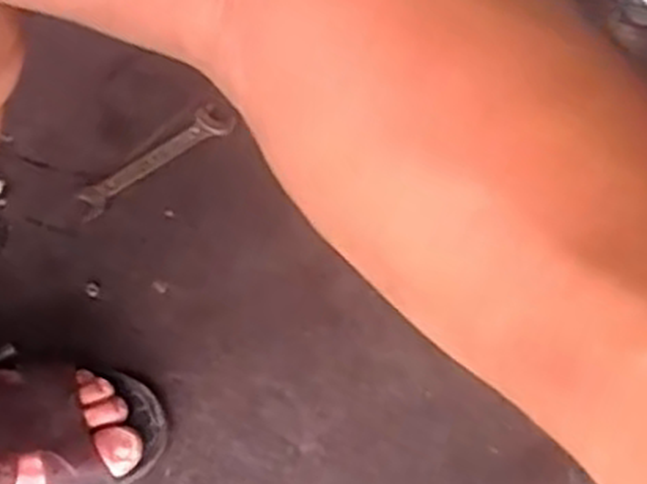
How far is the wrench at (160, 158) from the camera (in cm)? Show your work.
Opposite edges: (82, 219), (236, 120)
Physical size parallel to the image plane ≈ 14.5 cm
Size in the image = √((236 − 82)² + (219 − 120)²) = 183 px
Focal length ≈ 910 px
Distance = focal length × physical size ÷ size in the image = 910 × 14.5 ÷ 183 = 72.1 cm
